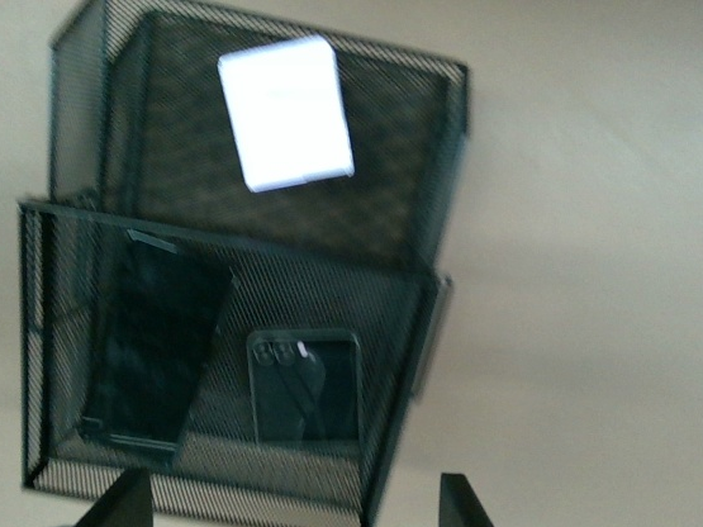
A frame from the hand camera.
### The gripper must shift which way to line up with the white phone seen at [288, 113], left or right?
left

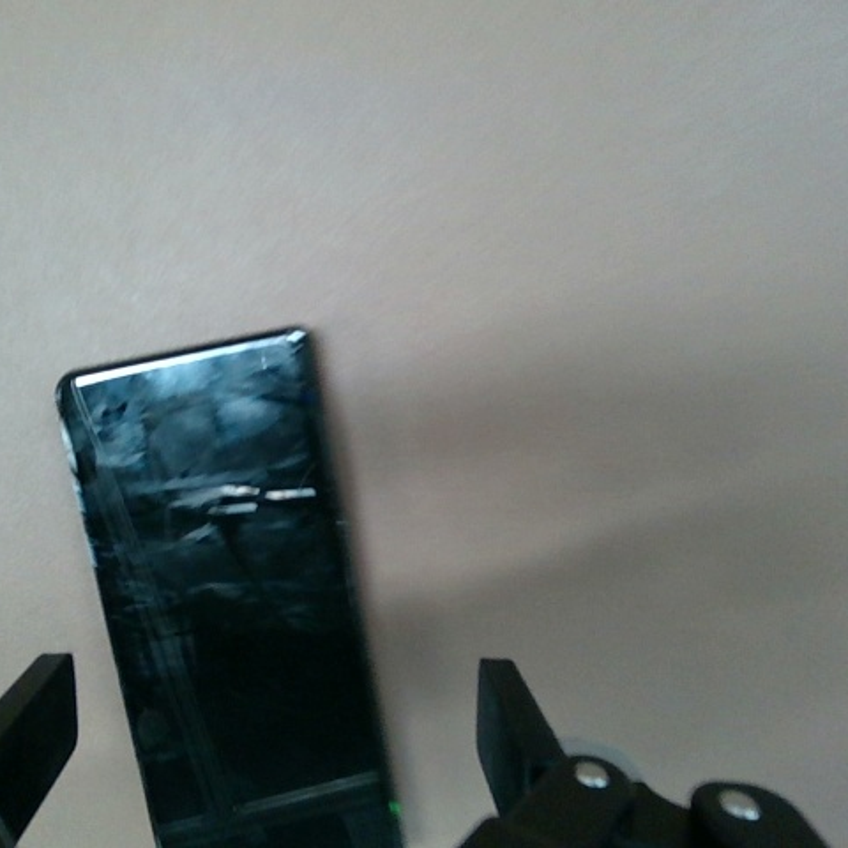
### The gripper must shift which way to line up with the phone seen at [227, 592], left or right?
left

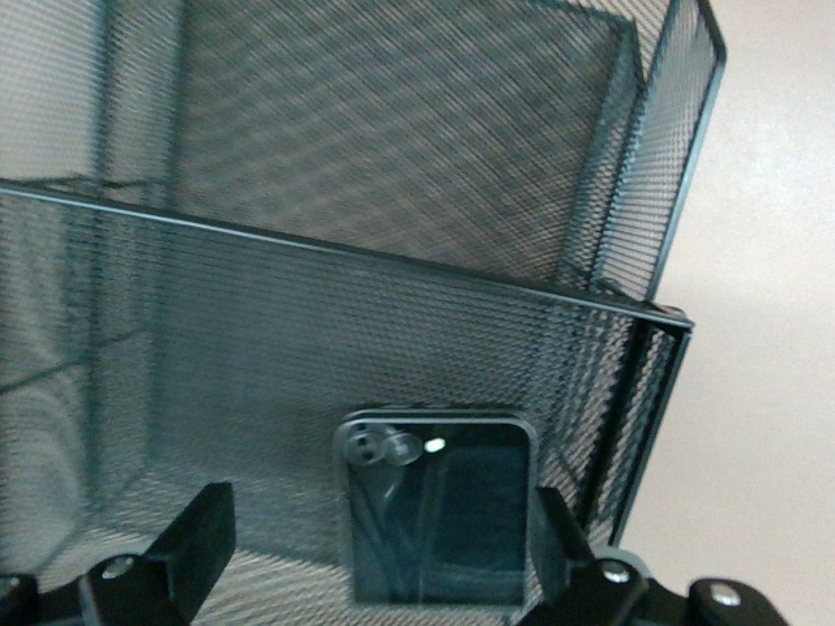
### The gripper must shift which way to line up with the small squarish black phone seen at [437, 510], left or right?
right

